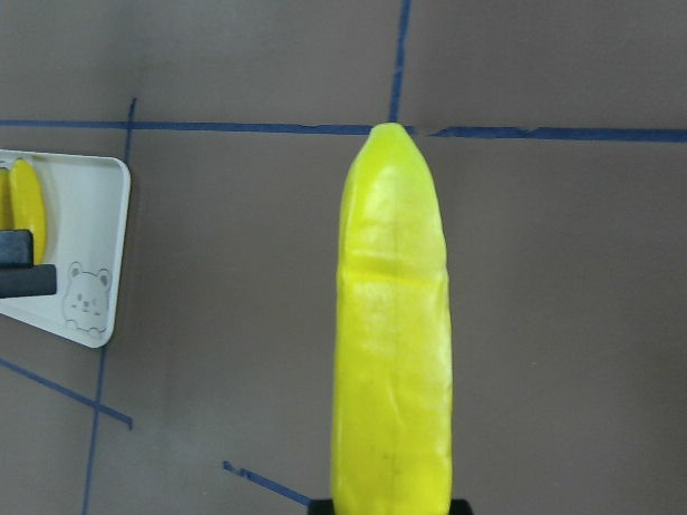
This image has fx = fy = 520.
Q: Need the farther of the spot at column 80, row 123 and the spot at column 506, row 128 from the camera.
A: the spot at column 80, row 123
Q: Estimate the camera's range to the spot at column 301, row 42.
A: 57.0 cm
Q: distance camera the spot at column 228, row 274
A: 61.3 cm
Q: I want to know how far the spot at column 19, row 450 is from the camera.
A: 81.9 cm
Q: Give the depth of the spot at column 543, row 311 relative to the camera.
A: 43.7 cm
